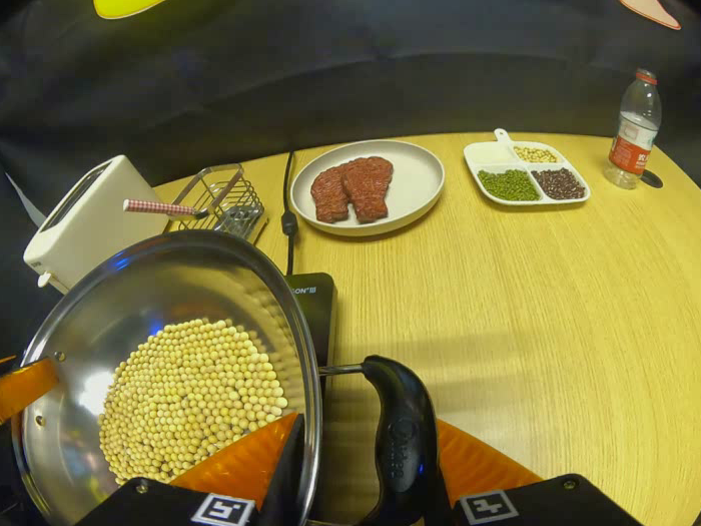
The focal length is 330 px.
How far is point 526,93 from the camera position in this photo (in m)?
0.363

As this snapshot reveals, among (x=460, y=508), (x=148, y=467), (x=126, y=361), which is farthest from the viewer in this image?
(x=126, y=361)

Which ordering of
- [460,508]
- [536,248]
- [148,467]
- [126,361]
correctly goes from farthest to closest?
[536,248] > [126,361] > [148,467] > [460,508]

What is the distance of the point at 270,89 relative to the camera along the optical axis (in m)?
0.409

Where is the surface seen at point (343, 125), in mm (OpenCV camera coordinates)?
(-10, -249, 469)

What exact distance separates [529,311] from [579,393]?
0.097 metres

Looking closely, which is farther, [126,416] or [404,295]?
[404,295]

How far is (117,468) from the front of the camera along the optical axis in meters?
0.131

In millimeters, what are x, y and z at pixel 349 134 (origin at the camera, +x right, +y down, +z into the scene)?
(-1, -237, 485)

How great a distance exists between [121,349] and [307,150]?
44.8 centimetres

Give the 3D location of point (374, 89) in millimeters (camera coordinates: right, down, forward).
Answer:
(34, -286, 402)

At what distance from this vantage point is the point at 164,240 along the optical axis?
0.191 metres

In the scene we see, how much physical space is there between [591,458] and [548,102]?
51.5 centimetres

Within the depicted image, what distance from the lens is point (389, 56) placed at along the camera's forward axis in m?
0.348

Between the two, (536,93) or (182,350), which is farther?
(536,93)

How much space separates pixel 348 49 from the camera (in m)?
0.342

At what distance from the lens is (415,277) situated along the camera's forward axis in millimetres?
308

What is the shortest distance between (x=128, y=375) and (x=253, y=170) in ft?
1.420

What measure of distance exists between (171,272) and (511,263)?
30.0 cm

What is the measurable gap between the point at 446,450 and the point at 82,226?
16.59 inches

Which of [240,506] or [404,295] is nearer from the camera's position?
[240,506]

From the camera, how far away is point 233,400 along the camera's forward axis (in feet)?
0.527

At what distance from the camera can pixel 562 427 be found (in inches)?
7.02
